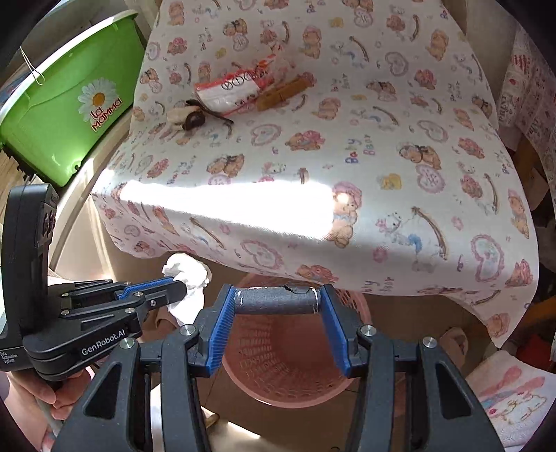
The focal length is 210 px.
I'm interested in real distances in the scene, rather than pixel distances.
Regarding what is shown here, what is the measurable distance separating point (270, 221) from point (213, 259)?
4.50 inches

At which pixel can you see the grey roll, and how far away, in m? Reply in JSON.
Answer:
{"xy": [276, 300], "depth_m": 0.114}

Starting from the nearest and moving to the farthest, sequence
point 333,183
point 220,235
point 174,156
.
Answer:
point 333,183 → point 220,235 → point 174,156

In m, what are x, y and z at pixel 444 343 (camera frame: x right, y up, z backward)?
(0.398, -0.261, -0.341)

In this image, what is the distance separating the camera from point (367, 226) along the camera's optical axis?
0.12 metres

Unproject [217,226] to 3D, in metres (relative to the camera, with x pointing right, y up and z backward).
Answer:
(-0.047, 0.006, -0.159)

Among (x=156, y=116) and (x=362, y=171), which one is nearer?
(x=362, y=171)

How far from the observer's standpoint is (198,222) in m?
0.17

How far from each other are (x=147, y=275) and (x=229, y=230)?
1.631 ft

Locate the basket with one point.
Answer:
(351, 302)

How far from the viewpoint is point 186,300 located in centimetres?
17.8

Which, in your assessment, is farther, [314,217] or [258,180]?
[258,180]

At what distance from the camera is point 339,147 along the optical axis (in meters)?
0.16

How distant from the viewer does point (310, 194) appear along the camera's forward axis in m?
0.14

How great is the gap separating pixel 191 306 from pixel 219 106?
21.9 cm

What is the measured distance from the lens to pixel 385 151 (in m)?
0.15

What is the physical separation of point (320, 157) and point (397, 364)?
0.15 m

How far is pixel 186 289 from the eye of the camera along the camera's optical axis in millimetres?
176

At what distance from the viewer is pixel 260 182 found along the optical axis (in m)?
0.16
